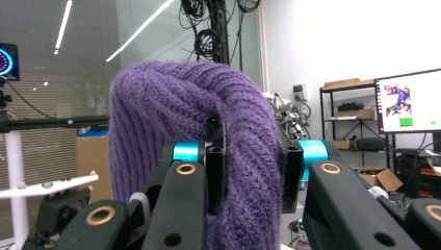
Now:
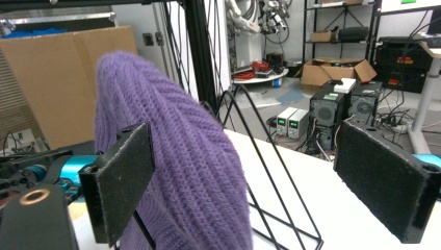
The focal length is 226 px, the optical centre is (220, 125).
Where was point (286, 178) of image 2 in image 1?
out of view
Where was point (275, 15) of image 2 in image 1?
[295, 124]
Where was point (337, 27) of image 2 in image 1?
[355, 137]
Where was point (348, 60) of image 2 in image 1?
[370, 168]
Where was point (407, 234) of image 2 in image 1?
on the gripper
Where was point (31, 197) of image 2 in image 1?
on the gripper
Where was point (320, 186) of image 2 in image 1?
out of view
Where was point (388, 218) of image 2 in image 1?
on the gripper
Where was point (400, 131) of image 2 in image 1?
out of view
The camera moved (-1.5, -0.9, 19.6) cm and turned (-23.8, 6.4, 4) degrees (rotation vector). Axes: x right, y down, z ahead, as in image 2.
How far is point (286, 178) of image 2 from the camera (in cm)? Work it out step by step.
Match in image 1: out of view, so can't triangulate
Depth by eye ≈ 36.1 cm
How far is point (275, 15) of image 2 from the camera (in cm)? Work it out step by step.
Match in image 1: (295, 124)
Lens distortion: small
With the camera's turn undone = (295, 124) rotated by (23.8, -6.4, -4) degrees = (270, 21)
Disparity in y = 21 - 15 = 6 px, too small to triangulate
Depth by eye ≈ 266.3 cm
